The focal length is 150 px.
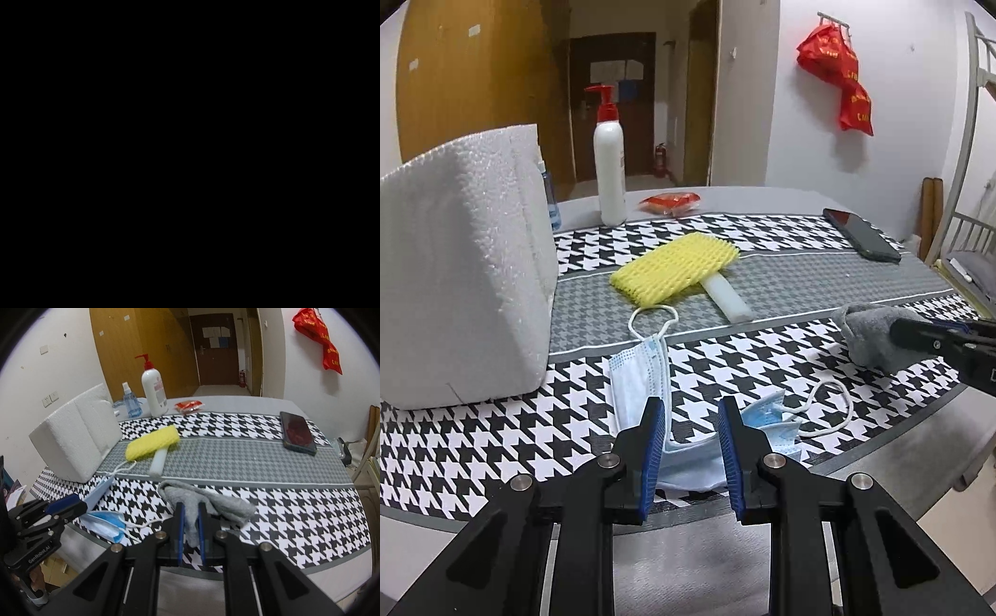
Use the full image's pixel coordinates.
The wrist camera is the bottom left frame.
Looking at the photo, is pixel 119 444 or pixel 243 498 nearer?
pixel 243 498

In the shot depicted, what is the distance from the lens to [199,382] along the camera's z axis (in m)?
3.339

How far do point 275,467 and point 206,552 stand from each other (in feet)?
0.642

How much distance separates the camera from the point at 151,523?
17.5 centimetres

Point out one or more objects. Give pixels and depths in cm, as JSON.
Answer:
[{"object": "houndstooth tablecloth", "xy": [297, 512], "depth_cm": 14.8}, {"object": "spray bottle", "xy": [131, 403], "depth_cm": 41.5}, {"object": "pump bottle", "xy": [154, 389], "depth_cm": 34.4}, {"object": "phone", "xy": [297, 433], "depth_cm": 24.2}, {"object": "grey cloth", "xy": [226, 504], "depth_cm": 14.4}, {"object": "red packet", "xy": [189, 405], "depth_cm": 37.6}]

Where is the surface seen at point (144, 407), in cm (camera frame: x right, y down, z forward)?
(-17.6, -23.3, 49.8)

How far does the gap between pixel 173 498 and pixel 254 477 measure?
5.19 inches

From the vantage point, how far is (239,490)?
19.0 cm

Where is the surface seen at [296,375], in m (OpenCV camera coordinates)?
(0.877, -0.782, 0.770)

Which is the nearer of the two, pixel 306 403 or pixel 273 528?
pixel 273 528

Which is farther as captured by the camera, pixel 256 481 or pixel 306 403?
pixel 306 403

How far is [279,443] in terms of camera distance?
247 millimetres

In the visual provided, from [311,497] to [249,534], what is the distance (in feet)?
0.380

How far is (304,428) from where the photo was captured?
254 millimetres

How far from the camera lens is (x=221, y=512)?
0.489 feet

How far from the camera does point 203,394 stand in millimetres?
2779

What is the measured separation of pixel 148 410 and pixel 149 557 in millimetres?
493

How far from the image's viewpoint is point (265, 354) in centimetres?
117.1
